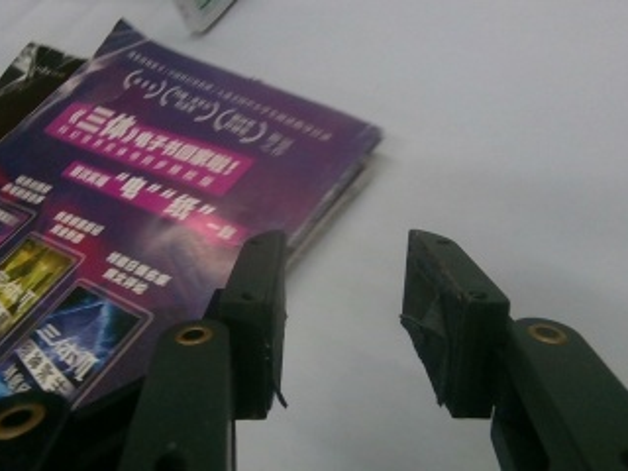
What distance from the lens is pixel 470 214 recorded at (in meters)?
0.16

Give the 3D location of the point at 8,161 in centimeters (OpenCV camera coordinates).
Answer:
(-15.9, -3.8, 21.8)

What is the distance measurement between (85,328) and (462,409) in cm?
13.8

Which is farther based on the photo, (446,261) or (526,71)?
(526,71)

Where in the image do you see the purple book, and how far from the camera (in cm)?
(118,197), 18.7 cm

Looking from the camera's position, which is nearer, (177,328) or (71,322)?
(177,328)

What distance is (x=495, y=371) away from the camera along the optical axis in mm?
74

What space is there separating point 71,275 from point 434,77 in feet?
0.60

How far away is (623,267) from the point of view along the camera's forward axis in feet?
0.46

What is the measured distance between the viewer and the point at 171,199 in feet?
0.59

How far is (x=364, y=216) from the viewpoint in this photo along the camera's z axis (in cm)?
17.4

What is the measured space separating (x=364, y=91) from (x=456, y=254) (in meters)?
0.14

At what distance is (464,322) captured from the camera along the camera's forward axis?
0.237 ft

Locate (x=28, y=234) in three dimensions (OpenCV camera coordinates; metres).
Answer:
(-0.128, 0.000, 0.188)

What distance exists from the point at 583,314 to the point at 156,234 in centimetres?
15.6

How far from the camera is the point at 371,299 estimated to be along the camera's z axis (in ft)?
0.51

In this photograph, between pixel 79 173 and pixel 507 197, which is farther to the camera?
pixel 79 173

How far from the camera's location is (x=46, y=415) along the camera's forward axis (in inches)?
2.15
